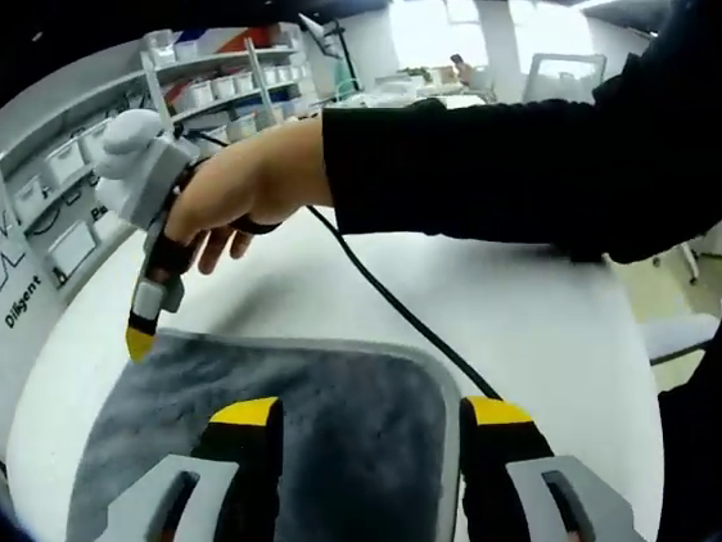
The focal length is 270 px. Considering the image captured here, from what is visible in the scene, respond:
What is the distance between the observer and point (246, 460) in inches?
2.43

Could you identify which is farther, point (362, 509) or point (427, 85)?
point (427, 85)

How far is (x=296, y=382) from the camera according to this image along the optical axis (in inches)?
6.42

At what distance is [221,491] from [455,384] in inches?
5.11

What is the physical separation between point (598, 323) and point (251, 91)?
136.23 inches

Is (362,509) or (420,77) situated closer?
(362,509)

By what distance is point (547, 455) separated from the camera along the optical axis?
0.055 metres

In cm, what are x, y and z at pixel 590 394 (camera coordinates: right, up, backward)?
(13.2, -7.0, -10.3)

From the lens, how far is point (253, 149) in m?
0.140

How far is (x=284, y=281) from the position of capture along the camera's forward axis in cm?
25.4

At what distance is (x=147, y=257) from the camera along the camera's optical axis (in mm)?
144

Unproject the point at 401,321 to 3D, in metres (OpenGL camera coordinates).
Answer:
(0.028, -0.035, -0.186)

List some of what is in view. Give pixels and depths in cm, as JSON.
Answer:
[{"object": "table", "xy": [558, 323], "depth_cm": 14.7}, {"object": "grey towel", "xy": [338, 450], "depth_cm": 12.4}]

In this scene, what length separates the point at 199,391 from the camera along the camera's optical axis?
169mm

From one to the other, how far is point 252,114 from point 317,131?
3372 mm

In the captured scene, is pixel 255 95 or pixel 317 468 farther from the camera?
pixel 255 95

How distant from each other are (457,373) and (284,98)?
4.394m

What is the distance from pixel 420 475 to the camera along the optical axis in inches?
4.08
